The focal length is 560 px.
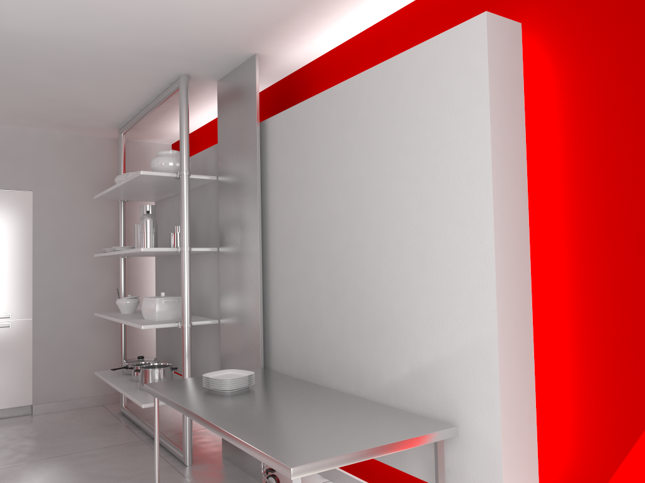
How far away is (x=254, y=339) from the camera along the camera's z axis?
341cm

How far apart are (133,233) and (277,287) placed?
2830mm

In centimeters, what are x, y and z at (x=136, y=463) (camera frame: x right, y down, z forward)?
(-124, 148, 372)

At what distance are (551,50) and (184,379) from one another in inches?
94.0

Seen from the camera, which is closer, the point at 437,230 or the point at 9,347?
the point at 437,230

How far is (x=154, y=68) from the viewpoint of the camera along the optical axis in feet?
11.9

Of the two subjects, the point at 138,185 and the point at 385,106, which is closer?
the point at 385,106

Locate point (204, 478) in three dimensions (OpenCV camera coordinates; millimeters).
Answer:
(-724, 1454, 3425)

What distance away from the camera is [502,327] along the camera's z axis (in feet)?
6.54

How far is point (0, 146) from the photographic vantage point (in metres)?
5.00

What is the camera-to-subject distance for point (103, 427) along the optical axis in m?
4.59

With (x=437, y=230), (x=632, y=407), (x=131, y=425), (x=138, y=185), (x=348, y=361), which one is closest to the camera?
(x=632, y=407)

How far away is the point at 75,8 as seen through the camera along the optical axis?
2.79 metres

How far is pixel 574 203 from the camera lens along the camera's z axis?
206 centimetres

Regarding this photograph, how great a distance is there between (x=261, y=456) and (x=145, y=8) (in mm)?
2225

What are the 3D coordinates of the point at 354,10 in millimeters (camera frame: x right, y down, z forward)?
(164, -1192, 2877)

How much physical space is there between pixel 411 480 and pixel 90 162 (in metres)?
4.24

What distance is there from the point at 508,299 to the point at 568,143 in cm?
63

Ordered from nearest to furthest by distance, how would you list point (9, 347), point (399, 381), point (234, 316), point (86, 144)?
point (399, 381)
point (234, 316)
point (9, 347)
point (86, 144)

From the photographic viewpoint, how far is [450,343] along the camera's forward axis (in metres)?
2.17

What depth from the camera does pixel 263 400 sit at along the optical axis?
254 cm

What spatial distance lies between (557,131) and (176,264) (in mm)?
3499

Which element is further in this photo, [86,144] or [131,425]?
[86,144]
